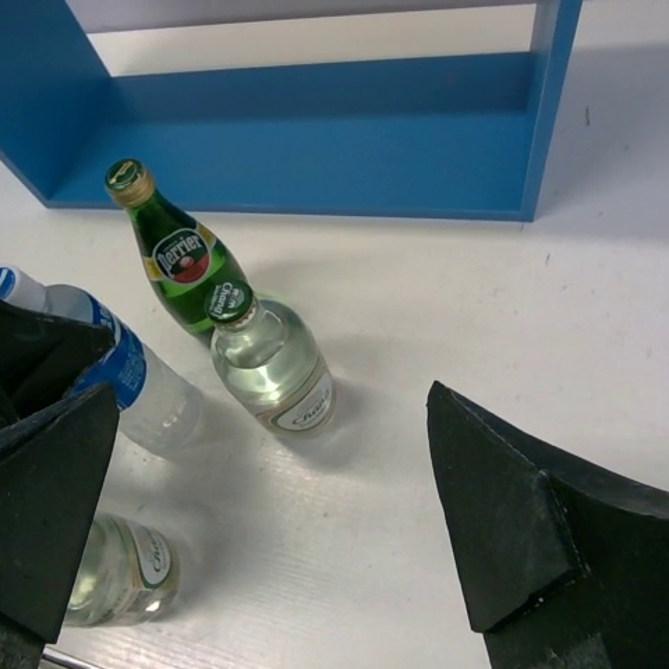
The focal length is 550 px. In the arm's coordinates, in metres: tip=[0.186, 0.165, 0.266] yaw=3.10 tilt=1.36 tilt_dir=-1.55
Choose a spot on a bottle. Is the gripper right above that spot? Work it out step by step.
Bottle: at (186, 258)
Going straight down, the gripper lands at: (381, 530)
Error right in the picture ≈ -0.108 m
Error up in the picture ≈ 0.163 m
Picture right, in the arm's axes = (cos(yaw), sin(yaw)) = (cos(3.10), sin(3.10)) = (-0.999, 0.042)
Picture up, in the arm's axes = (-sin(yaw), cos(yaw)) = (-0.042, -0.999)
Move = error right × picture right + error up × picture up = -0.108 × (-0.999, 0.042) + 0.163 × (-0.042, -0.999) = (0.101, -0.167) m
Target = tip + move = (0.186, 0.165) + (0.101, -0.167) = (0.287, -0.002) m
Distance to move = √(0.101² + (-0.167)²) = 0.195 m
Lined up (within 0.02 m)? 0.195 ≥ 0.02, so no
